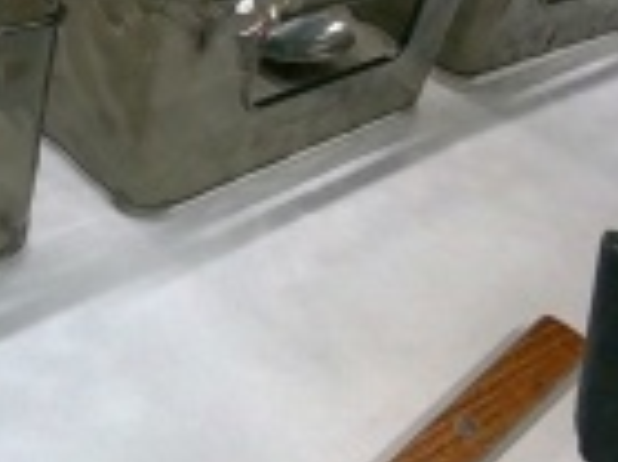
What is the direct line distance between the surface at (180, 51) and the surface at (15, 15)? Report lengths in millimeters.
Estimated: 45 mm.
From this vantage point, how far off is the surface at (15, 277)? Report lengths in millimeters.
Roughly 257 mm.
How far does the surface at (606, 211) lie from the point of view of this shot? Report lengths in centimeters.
The camera is 36.9 cm from the surface at (606, 211).
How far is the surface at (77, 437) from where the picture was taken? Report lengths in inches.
Close to 8.8 in.
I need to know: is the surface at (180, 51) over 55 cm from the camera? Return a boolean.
False
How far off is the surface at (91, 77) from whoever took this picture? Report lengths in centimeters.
That's 27.8 cm.
